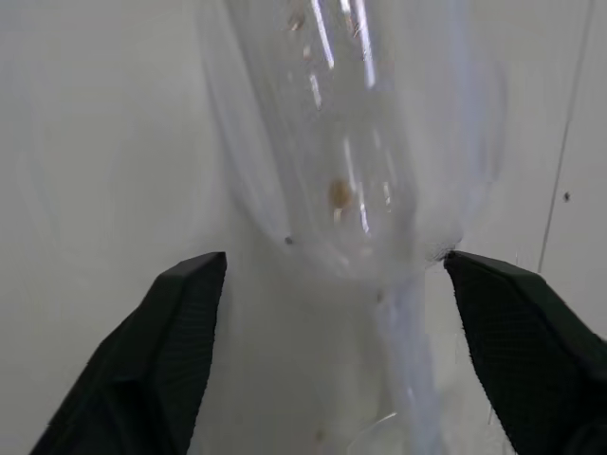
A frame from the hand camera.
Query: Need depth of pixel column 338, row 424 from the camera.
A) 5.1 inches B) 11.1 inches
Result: A) 5.1 inches
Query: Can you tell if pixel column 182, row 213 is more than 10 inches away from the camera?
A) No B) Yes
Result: A) No
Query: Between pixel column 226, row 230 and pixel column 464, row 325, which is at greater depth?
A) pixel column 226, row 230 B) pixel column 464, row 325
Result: A) pixel column 226, row 230
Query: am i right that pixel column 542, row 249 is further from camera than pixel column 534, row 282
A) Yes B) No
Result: A) Yes
